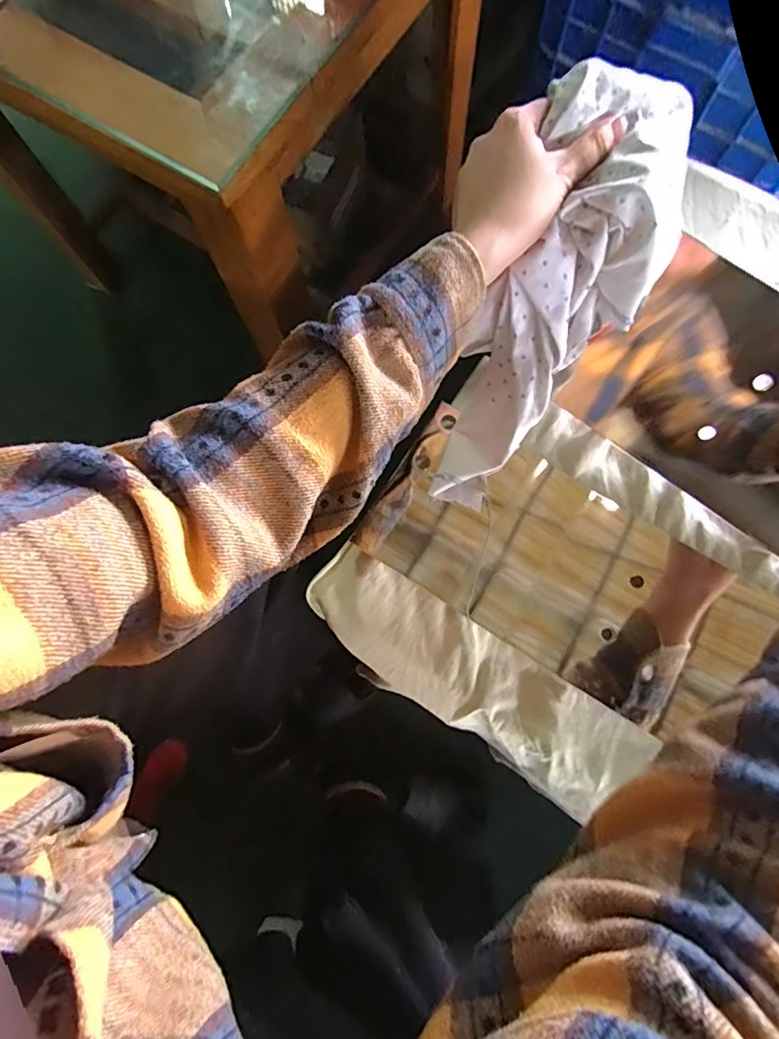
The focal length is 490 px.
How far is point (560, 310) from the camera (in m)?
0.332
